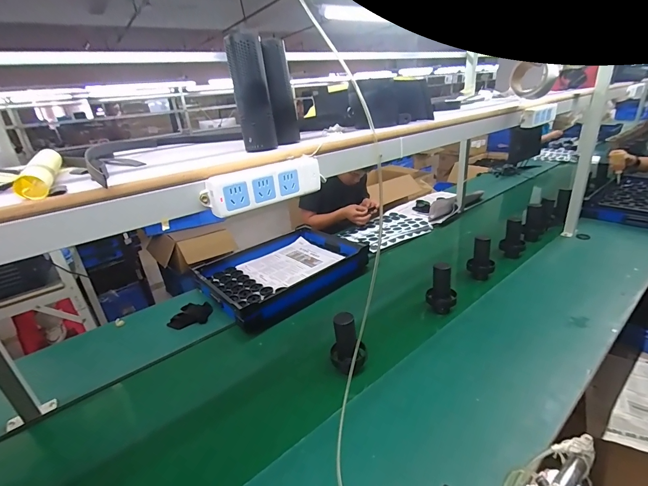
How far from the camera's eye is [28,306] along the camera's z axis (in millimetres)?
1441

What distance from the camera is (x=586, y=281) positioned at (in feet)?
3.957

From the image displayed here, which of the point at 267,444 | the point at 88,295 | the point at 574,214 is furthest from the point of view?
the point at 88,295

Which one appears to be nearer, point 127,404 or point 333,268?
point 127,404

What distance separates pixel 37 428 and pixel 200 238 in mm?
1763

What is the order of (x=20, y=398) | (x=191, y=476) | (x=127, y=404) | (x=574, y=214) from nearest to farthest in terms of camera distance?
(x=191, y=476), (x=127, y=404), (x=20, y=398), (x=574, y=214)

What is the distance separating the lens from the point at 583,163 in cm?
147.1

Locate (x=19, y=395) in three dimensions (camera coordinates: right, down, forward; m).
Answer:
(-1.011, 0.505, 1.072)

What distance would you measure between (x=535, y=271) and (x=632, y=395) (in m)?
0.495

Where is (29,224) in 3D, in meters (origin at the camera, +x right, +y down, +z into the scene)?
(-0.310, -0.020, 0.340)

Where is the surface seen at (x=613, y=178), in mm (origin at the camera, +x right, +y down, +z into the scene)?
(1764, -390, 1967)

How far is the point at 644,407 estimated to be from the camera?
1.065 m

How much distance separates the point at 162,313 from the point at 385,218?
4.081 feet

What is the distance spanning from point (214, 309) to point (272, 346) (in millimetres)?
298

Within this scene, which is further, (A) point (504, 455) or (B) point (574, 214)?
(B) point (574, 214)

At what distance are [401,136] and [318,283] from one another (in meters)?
0.711

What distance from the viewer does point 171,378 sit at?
1.031 meters

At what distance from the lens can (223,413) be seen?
80.7 cm

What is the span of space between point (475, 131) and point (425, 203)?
49.82 inches

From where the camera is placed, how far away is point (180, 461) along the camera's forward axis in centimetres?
73.1

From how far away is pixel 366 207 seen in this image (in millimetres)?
1817

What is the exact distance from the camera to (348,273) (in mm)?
1342

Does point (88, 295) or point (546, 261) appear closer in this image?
point (546, 261)
